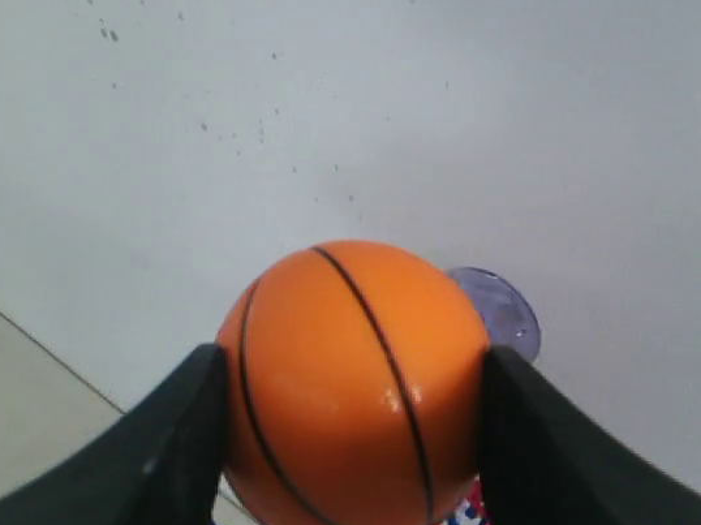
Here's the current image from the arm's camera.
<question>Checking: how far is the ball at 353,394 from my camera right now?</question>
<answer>10.3 cm</answer>
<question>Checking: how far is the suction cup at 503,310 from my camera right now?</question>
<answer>20.0 cm</answer>
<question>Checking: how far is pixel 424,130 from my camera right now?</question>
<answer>19.4 cm</answer>
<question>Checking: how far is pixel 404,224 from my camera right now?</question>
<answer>21.9 cm</answer>
